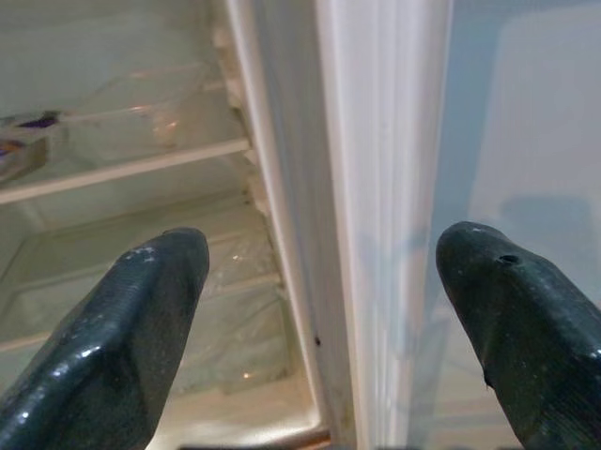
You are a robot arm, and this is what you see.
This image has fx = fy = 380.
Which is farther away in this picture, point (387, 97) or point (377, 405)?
point (377, 405)
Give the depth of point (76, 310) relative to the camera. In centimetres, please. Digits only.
6.2
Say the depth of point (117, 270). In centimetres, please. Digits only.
7.0
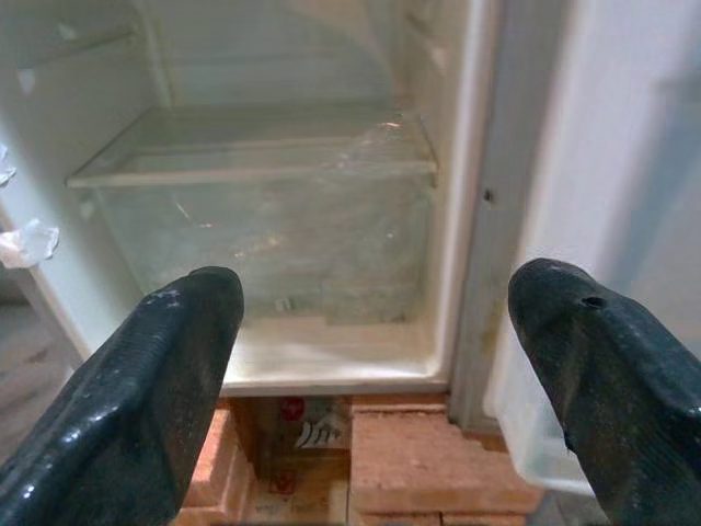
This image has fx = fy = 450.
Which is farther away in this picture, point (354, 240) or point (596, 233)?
point (354, 240)
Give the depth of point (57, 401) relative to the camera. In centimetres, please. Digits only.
5.8
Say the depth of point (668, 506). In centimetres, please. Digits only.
6.0
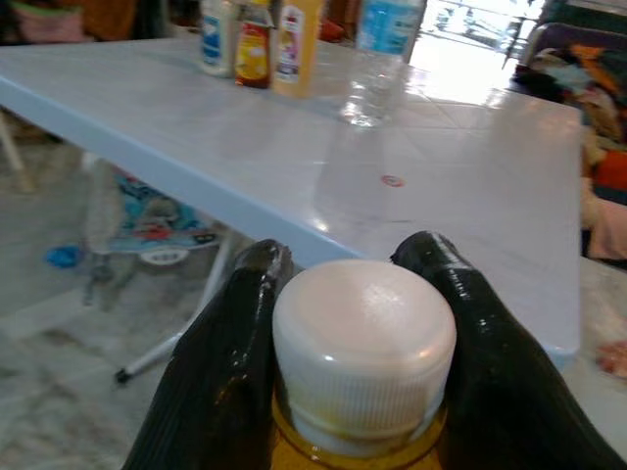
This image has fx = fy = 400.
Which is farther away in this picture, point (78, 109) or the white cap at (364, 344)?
point (78, 109)
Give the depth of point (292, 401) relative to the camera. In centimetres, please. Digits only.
6.1
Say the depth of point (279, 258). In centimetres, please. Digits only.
8.2
